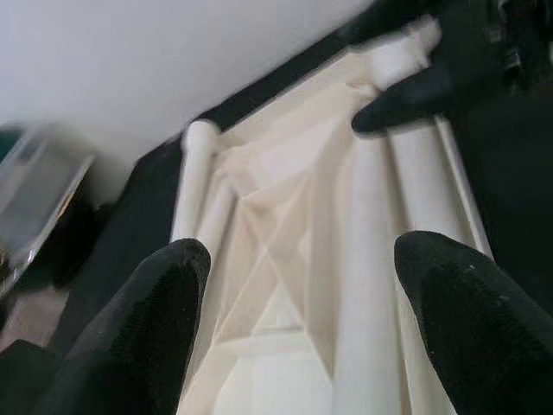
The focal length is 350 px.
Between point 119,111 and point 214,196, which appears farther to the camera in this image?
point 119,111

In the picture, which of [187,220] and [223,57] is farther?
[223,57]

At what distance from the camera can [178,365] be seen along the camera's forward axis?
76mm

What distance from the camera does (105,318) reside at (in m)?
0.065

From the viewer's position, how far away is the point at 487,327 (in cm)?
6.5

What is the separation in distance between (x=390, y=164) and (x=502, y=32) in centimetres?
17.0

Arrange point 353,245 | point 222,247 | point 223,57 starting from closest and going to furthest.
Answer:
1. point 353,245
2. point 222,247
3. point 223,57

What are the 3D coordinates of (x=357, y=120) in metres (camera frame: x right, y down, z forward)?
(0.038, -0.044, 0.171)

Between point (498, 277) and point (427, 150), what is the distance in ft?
0.758

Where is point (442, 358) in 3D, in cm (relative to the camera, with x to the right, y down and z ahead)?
(3.7, 3.3, 7.9)

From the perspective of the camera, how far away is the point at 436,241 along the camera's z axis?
0.292 ft

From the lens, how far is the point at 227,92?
70.3cm

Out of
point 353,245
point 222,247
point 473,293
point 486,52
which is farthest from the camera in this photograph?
point 222,247

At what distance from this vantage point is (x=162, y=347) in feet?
0.224

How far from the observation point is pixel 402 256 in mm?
99

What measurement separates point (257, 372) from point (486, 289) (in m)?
0.258

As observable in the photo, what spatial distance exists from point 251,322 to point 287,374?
0.236ft

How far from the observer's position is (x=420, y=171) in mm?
272

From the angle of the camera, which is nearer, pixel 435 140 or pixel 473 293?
pixel 473 293

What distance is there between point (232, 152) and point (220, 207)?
10.5 centimetres

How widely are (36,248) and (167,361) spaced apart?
90.3cm

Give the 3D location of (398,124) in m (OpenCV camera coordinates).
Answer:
(0.054, -0.039, 0.157)

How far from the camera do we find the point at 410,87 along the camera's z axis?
14.7 centimetres
